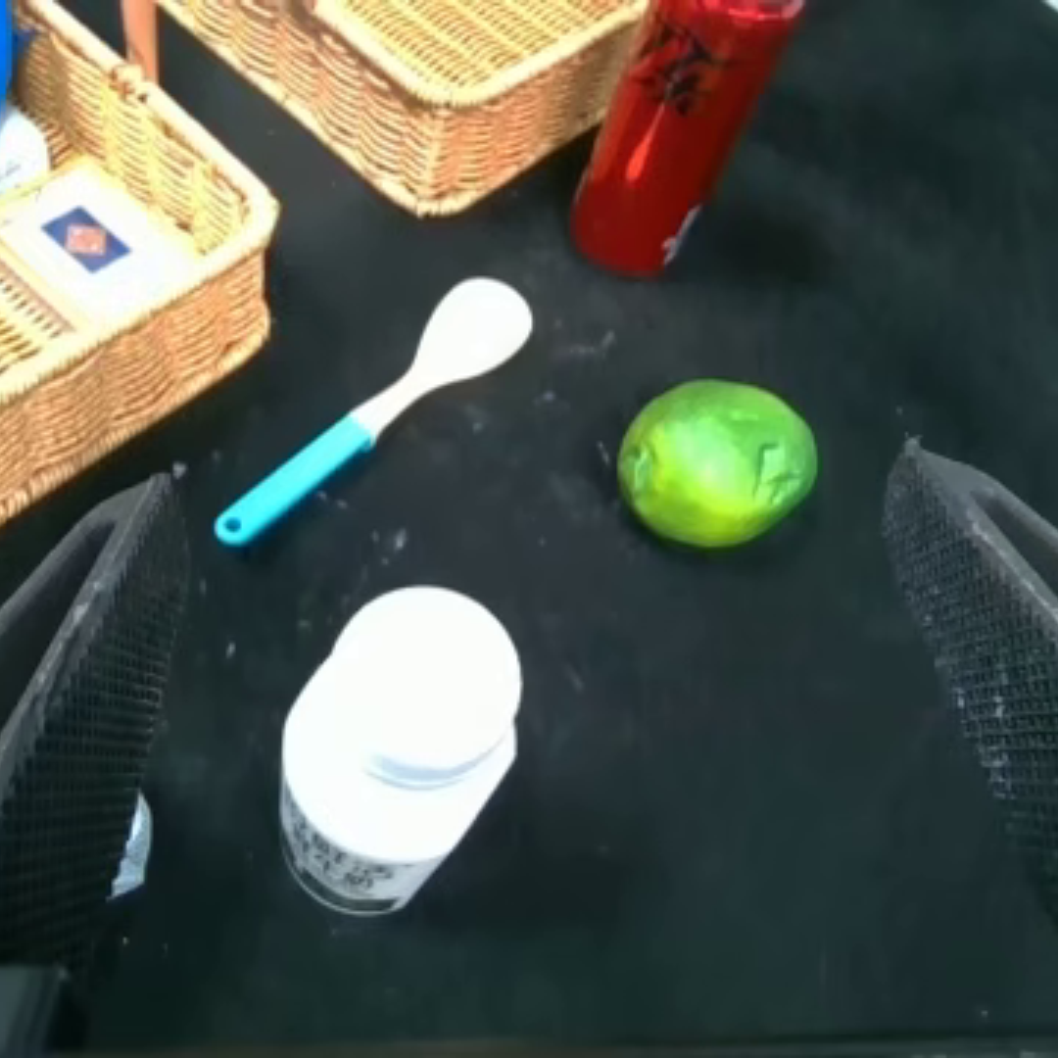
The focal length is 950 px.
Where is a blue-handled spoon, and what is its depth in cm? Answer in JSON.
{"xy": [377, 412], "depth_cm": 39.5}
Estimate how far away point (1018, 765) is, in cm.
9.2
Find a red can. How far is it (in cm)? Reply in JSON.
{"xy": [683, 133], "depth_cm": 40.2}
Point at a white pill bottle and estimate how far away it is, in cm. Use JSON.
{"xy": [398, 750], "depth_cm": 19.2}
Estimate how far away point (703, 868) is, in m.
0.332
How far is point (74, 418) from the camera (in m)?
0.343
